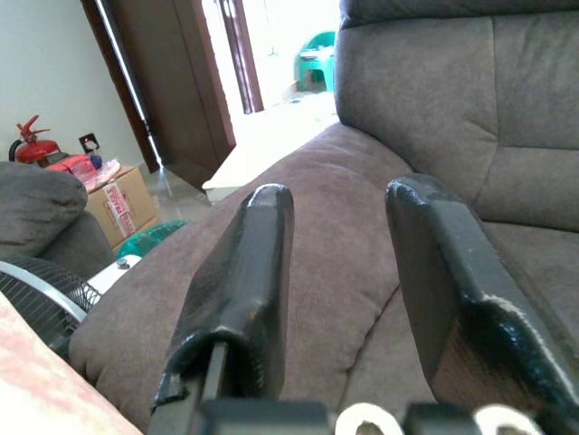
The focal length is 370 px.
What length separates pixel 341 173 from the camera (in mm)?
570

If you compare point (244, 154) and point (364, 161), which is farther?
point (244, 154)

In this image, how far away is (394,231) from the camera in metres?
0.094

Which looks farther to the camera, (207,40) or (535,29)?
(207,40)

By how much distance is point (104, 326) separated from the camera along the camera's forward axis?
35.7 centimetres

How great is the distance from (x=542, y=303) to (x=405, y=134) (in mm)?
600

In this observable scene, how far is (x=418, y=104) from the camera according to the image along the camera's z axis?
604 mm

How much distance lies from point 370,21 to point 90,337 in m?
0.646

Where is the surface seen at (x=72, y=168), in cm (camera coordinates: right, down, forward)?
(-60.4, -11.2, 101.9)

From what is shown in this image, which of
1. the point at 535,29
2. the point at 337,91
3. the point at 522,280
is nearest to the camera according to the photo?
the point at 522,280

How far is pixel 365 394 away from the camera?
383mm

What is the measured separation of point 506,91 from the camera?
55.1 centimetres

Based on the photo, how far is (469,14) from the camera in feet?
1.879

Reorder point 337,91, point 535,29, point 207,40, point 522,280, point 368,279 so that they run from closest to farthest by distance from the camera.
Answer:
point 522,280, point 368,279, point 535,29, point 337,91, point 207,40

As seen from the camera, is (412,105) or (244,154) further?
(244,154)

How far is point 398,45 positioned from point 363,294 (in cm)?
43.0

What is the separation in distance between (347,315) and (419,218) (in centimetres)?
35.3

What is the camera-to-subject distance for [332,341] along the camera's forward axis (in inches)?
14.88

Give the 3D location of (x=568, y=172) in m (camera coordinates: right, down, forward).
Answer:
(0.412, -0.051, 0.531)

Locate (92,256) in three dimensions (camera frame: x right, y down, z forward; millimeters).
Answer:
(-446, 111, 828)

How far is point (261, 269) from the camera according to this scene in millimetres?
62

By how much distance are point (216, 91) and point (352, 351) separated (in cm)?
104.6

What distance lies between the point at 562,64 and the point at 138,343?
648 millimetres
